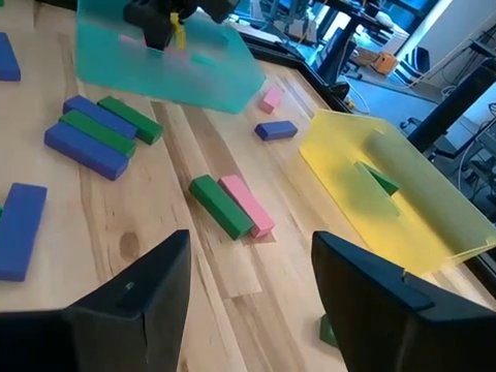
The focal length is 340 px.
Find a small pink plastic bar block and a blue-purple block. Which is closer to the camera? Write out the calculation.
Small pink plastic bar block: at (233, 184), depth ≈ 36.6 cm
Blue-purple block: at (64, 138), depth ≈ 30.9 cm
Comparison: 30.9 < 36.6
Closer to the camera: blue-purple block
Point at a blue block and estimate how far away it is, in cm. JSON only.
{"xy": [5, 265], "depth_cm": 21.3}
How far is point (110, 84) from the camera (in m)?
0.422
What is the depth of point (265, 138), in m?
0.487
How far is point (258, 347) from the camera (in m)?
0.261
